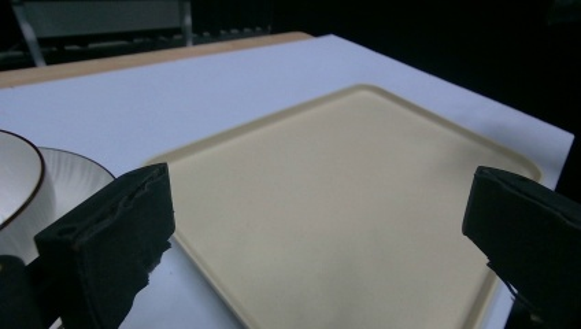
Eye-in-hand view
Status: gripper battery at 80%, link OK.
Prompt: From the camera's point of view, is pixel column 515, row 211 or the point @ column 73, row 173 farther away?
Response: The point @ column 73, row 173

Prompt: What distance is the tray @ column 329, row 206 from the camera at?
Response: 26.1 centimetres

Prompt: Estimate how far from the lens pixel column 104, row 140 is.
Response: 28.6 centimetres

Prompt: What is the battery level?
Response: 80%

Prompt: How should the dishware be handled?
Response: Grip it gently by the rim and avoid knocking the pieces together, as it may be breakable.

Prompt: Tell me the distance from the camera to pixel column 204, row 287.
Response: 19.1 centimetres

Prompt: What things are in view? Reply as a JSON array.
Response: ["beige tray", "white dishware with dark rims", "white tabletop", "dark gripper fingers"]

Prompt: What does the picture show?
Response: A gripper's two dark fingers are over a white table holding an empty beige tray, with white dark-rimmed dishware at the left.

